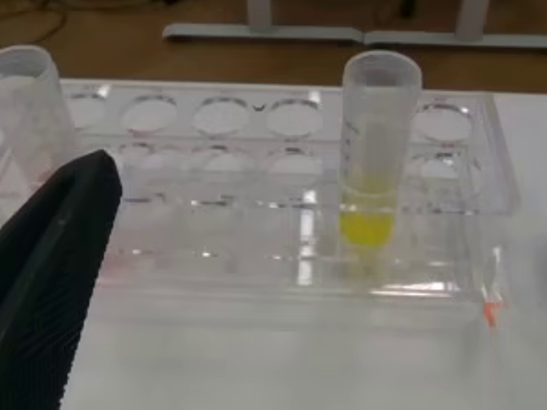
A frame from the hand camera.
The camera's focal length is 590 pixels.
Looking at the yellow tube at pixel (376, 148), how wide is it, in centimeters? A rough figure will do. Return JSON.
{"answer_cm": 3}
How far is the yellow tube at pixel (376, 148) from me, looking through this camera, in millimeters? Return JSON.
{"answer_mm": 238}
